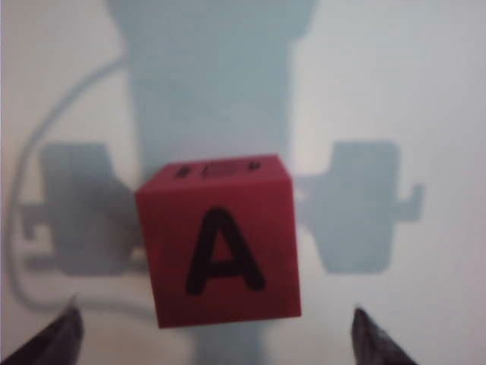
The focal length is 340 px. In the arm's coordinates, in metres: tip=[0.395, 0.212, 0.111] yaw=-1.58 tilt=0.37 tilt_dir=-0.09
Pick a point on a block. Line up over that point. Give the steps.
Block: at (216, 217)
Going straight down, the gripper lands at: (219, 284)
Offset right in the image ≈ 0.000 m
Offset up in the image ≈ 0.024 m
Image right, in the arm's axes = (cos(yaw), sin(yaw)) = (cos(-1.58), sin(-1.58)) = (-0.009, -1.000)
Image up, in the arm's axes = (-sin(yaw), cos(yaw)) = (1.000, -0.009)
Move = offset right × image right + offset up × image up = 0.000 × (-0.009, -1.000) + 0.024 × (1.000, -0.009) = (0.024, 0.000) m
Target = tip + move = (0.395, 0.212) + (0.024, 0.000) = (0.419, 0.212) m
Length of the move = √(0.024² + 0.000²) = 0.024 m
Lined up before the move (within 0.02 m)? 0.024 ≥ 0.02, so no
